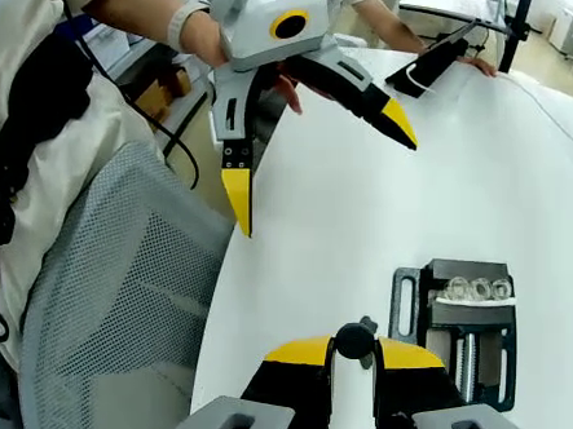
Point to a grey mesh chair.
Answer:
(119,306)

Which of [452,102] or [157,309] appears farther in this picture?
[452,102]

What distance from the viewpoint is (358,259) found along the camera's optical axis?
269 millimetres

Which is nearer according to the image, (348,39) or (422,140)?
(422,140)

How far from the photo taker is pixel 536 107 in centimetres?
34.7

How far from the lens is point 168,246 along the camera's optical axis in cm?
27.9

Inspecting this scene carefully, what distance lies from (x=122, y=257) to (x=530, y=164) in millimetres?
539

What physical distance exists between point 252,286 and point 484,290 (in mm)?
220

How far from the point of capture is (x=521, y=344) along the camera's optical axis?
176 mm

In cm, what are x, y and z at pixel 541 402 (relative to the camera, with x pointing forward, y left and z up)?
(13.3, -23.6, -20.1)

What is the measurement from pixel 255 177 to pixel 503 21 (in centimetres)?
69.5

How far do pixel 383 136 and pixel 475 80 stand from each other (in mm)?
295

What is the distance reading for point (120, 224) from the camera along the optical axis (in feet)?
0.77

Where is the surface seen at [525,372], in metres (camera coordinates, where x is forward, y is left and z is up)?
(0.159, -0.223, -0.166)

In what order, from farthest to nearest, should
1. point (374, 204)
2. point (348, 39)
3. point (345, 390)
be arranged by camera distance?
1. point (348, 39)
2. point (374, 204)
3. point (345, 390)

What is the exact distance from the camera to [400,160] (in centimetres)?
32.7

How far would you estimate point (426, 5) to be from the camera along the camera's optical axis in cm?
44.1

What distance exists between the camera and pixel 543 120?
0.33 metres
